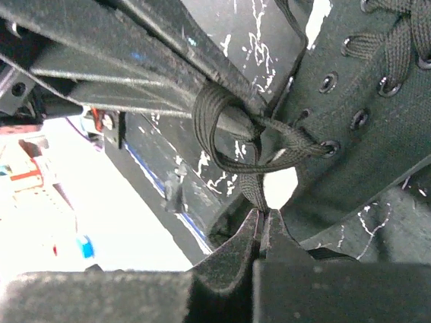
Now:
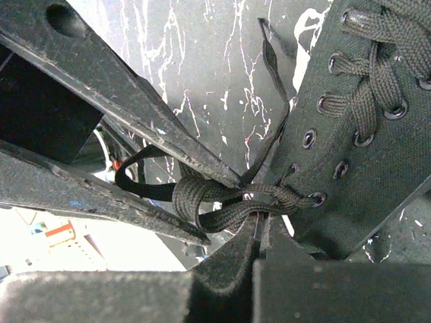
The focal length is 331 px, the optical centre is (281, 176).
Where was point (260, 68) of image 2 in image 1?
[270, 11]
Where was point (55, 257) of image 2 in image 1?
[20, 203]
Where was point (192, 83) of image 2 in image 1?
hidden
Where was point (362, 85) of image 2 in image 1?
[401, 23]
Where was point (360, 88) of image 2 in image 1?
[398, 26]
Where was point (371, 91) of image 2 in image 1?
[410, 31]
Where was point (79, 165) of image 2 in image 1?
[53, 106]
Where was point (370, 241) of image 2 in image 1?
[367, 208]
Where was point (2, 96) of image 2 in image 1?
out of view
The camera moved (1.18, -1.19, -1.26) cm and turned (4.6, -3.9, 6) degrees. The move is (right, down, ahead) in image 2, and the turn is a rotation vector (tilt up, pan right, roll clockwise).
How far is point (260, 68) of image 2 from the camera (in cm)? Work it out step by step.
Match in image 1: (270, 11)
Lens distortion: small
With the camera's turn undone = (270, 11) rotated by (-4.6, 3.9, -6) degrees = (277, 44)
Parallax in y = 44 - 68 = -24 px
Pixels from centre = 44 - 176 = -132 px
Depth = (focal length * move down - pixels from centre * move ahead) / parallax = (331 * (-1.19) - (-132) * (-1.26)) / (-24) = (-393.89 - 166.32) / (-24) = -560.21 / (-24) = 23.3 cm
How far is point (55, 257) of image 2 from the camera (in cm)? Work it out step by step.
Match in image 1: (20, 203)
Lens distortion: small
With the camera's turn undone = (20, 203) rotated by (-4.6, 3.9, -6) degrees = (57, 253)
Parallax in y = 253 - 257 = -4 px, too small to triangulate
Estimated depth ≈ 74.9 cm
